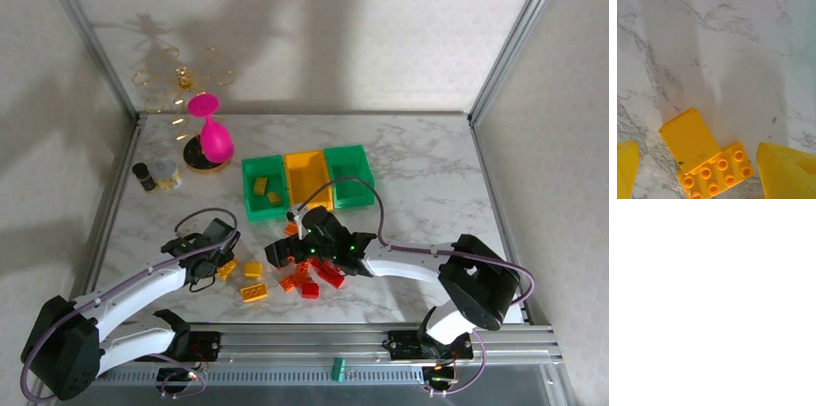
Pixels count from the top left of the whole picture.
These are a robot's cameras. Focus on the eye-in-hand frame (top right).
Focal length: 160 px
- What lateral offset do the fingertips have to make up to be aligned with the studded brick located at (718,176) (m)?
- right: 0.018 m
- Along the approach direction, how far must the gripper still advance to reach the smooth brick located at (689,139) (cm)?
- around 1.9 cm
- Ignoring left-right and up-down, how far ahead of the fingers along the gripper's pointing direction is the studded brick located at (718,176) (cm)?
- around 2.1 cm
